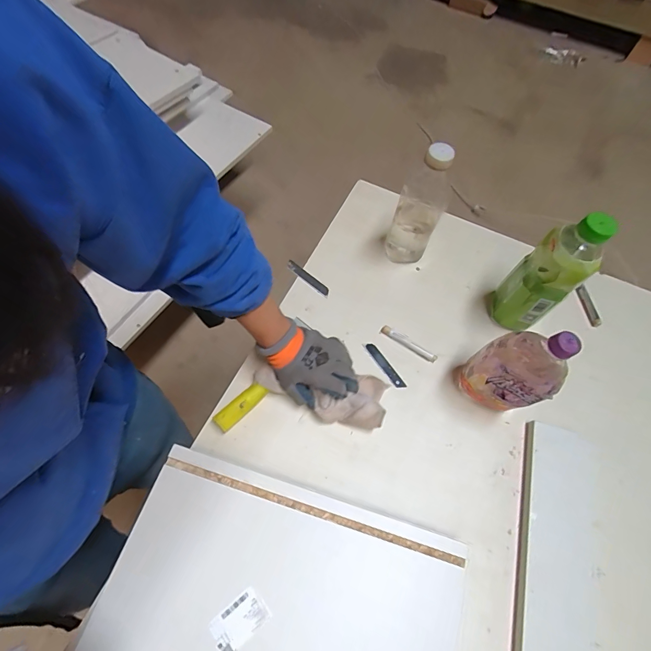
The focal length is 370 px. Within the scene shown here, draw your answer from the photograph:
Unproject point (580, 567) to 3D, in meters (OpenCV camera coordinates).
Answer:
(0.340, 0.323, 0.497)

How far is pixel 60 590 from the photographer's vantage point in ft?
1.66

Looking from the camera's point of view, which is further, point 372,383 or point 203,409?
point 203,409

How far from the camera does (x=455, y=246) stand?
72.4 cm

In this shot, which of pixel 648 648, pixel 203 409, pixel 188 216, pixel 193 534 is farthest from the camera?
pixel 203 409

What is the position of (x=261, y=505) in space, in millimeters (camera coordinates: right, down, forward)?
(-113, 317, 655)

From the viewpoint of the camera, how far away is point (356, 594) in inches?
22.53

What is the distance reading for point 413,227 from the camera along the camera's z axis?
0.67 meters

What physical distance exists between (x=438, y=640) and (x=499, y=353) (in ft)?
1.29

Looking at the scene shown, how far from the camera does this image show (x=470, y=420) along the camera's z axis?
1.900 ft

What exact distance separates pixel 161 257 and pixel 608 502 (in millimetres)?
677

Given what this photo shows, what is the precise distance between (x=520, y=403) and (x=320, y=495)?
304 mm

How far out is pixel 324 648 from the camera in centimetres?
54.5

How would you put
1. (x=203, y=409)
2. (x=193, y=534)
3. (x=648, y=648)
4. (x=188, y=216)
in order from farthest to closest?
(x=203, y=409) → (x=193, y=534) → (x=648, y=648) → (x=188, y=216)

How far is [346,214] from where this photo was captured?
2.492ft

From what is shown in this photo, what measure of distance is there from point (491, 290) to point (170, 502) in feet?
2.27

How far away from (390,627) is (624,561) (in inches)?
13.32

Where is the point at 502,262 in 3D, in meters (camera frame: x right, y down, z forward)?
(0.337, -0.120, 0.709)

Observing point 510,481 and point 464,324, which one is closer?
point 510,481

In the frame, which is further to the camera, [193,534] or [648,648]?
[193,534]

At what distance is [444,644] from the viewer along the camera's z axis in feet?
1.62

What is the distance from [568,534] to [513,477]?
94 mm

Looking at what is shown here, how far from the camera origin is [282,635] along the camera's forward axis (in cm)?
56.3
